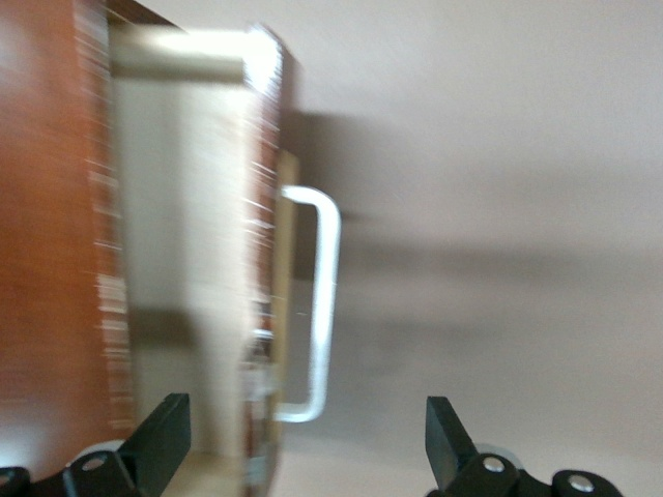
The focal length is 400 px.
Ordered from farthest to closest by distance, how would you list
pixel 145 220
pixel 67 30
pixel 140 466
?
pixel 145 220, pixel 67 30, pixel 140 466

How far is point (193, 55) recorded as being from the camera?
210 mm

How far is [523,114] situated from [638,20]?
0.107 metres

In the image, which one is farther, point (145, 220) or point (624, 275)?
point (624, 275)

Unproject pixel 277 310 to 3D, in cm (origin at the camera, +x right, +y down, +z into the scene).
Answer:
(-3.7, 3.7, 25.8)

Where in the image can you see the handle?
[323,301]

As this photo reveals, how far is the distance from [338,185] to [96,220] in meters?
0.234

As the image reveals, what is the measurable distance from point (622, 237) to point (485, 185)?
13.6 cm

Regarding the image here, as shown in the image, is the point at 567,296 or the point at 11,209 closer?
the point at 11,209

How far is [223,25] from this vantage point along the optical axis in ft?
1.200

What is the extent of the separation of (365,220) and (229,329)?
0.605 ft

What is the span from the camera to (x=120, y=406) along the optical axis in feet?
0.769

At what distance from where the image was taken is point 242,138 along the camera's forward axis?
0.771 ft

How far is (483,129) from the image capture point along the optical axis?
36.5 centimetres

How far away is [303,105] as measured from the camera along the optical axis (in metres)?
0.381

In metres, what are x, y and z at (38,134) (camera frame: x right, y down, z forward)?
(-0.146, -0.059, 0.196)

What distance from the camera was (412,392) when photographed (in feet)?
1.449

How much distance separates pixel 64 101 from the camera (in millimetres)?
190
